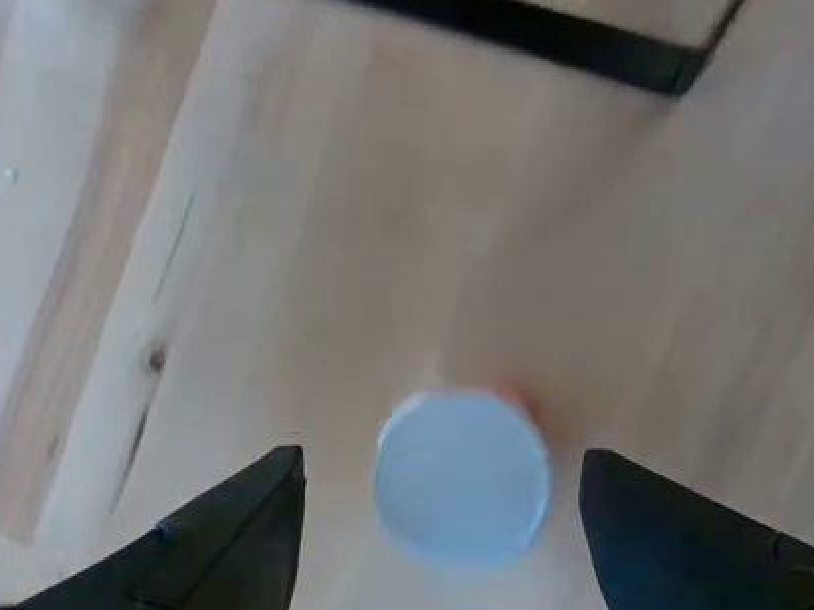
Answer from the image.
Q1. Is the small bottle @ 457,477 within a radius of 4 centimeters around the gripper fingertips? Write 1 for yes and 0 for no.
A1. 1

